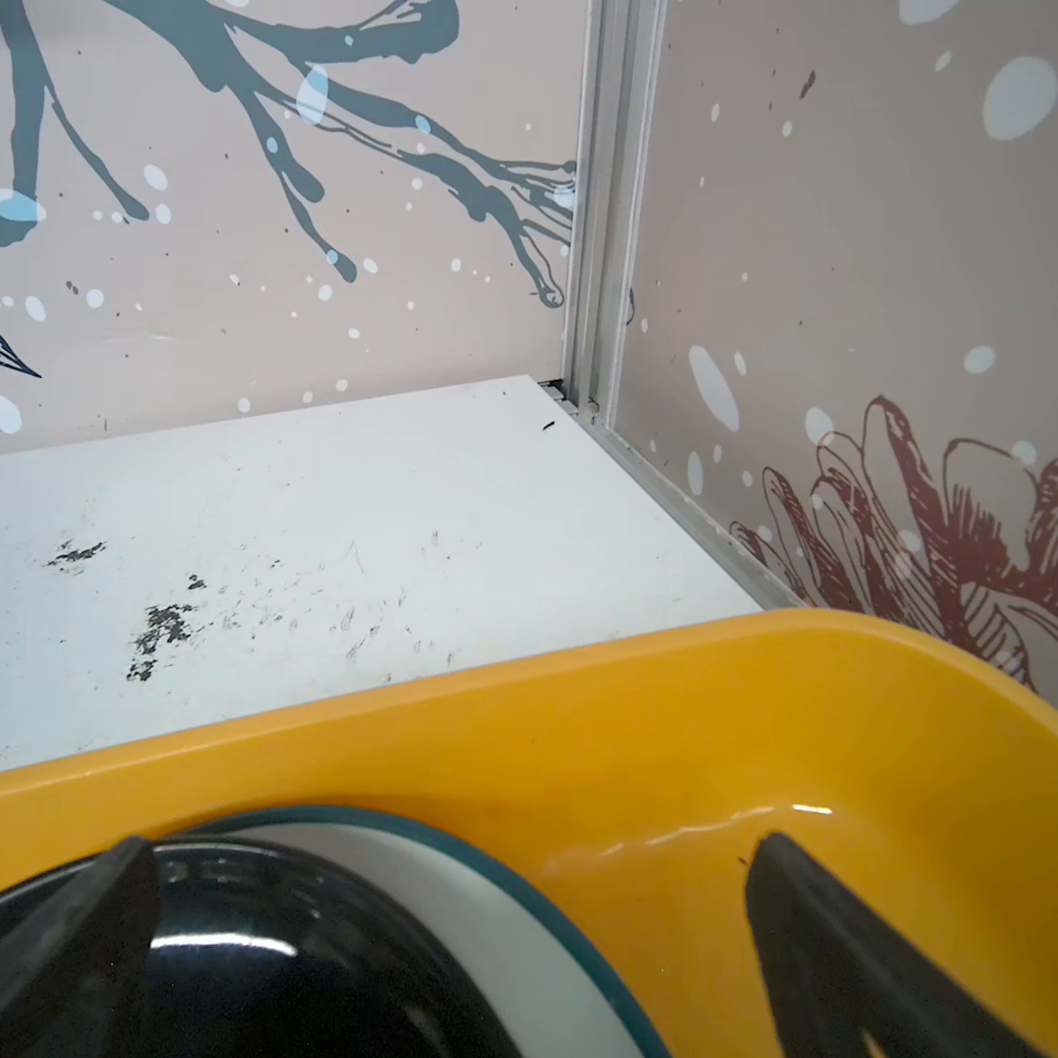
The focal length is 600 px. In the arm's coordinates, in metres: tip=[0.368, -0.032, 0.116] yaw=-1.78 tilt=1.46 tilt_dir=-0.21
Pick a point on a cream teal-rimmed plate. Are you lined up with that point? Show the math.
Cream teal-rimmed plate: pixel (567, 1008)
Going straight down, the gripper lands at: (454, 977)
Offset right in the image ≈ 0.022 m
Offset up in the image ≈ -0.002 m
Image right, in the arm's axes = (cos(yaw), sin(yaw)) = (cos(-1.78), sin(-1.78)) = (-0.208, -0.978)
Image up, in the arm's axes = (-sin(yaw), cos(yaw)) = (0.978, -0.208)
Move = offset right × image right + offset up × image up = 0.022 × (-0.208, -0.978) + (-0.002) × (0.978, -0.208) = (-0.007, -0.021) m
New position = tip + move = (0.368, -0.032) + (-0.007, -0.021) = (0.361, -0.053) m
Length of the move = √((-0.007)² + (-0.021)²) = 0.022 m
Lined up (within 0.02 m)? 0.022 ≥ 0.02, so no
